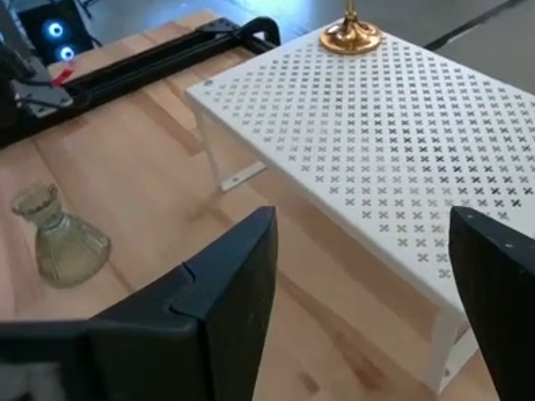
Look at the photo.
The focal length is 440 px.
Distance from the claw tips to the gold candlestick seen at [352, 35] is estimated at 15.0 inches.
